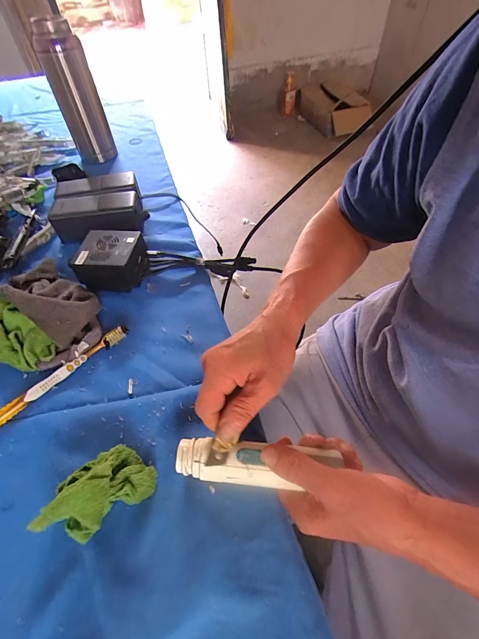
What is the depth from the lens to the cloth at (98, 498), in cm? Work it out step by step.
Opposite edges: (28, 530), (136, 452)
Actual size across the line of sight ≈ 11.0 cm
Apparent size = sqrt((136 - 28)^2 + (530 - 452)^2) = 133 px
Focal length ≈ 310 px
Depth = focal length * actual size / apparent size = 310 * 11.0 / 133 = 25.6 cm
